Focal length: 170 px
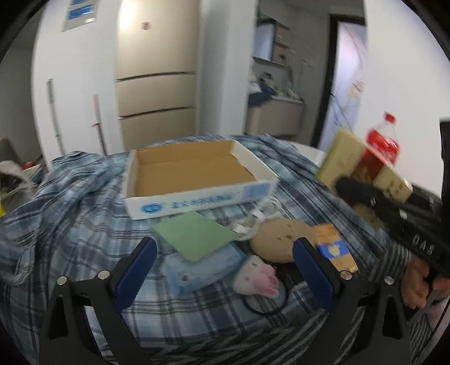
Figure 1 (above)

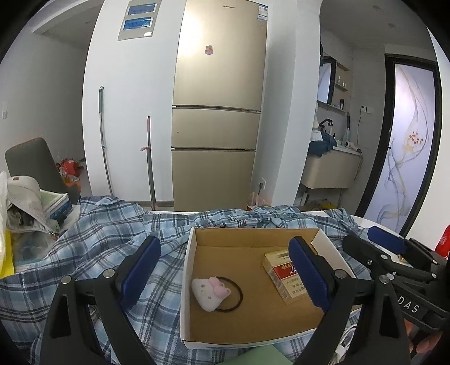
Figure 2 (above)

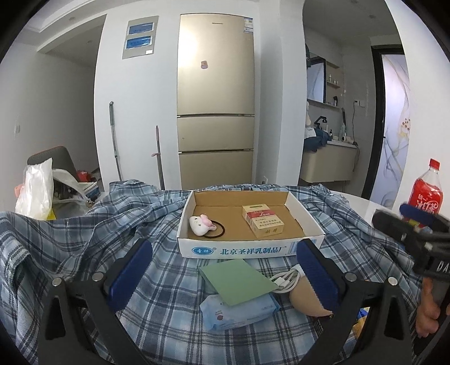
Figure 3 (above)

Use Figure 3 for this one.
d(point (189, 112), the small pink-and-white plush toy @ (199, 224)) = 93.8 cm
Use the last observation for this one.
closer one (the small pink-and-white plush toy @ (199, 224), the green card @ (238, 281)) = the green card
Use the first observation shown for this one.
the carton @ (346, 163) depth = 12.1 cm
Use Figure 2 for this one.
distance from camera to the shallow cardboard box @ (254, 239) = 28.7 cm
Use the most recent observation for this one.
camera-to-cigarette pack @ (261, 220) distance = 32.5 cm
